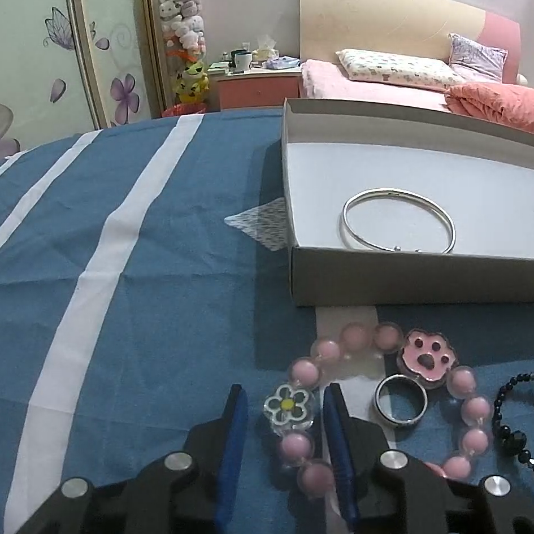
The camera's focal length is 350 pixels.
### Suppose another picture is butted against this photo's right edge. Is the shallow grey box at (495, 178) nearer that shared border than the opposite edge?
Yes

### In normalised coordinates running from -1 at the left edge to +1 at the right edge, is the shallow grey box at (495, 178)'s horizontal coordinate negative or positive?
Positive

